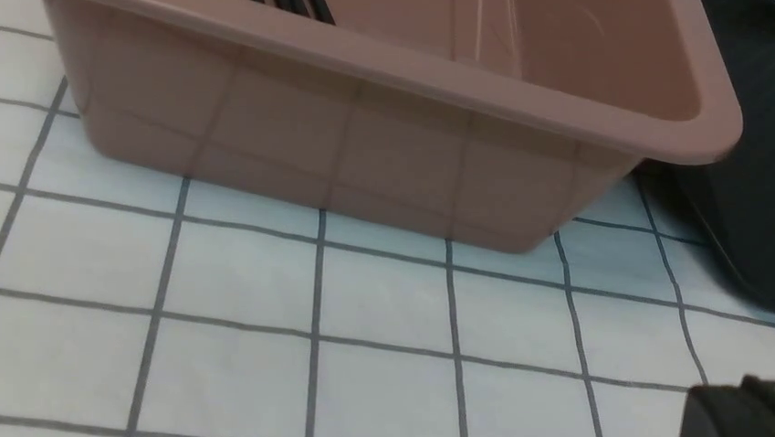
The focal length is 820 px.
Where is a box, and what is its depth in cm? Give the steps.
Pixel: (378, 148)
Edge pixels: (66, 76), (728, 76)
Size in the image = 728 - 66 = 662 px
Real size: about 20.6 cm
Distance from the camera = focal length * real size / size in the image = 820 * 20.6 / 662 = 25.5 cm
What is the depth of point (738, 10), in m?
0.52
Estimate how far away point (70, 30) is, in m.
0.22
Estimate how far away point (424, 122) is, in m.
0.24
